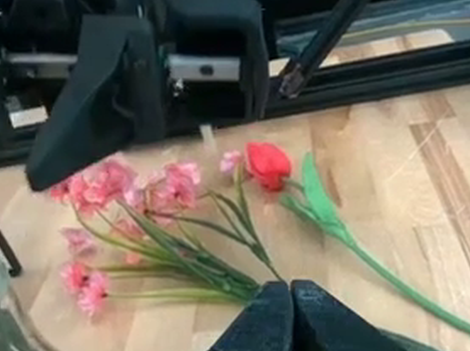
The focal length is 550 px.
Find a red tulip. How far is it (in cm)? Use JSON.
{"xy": [268, 161], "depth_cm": 47.9}
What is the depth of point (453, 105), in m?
0.546
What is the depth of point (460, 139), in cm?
49.3
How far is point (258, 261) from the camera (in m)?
0.418
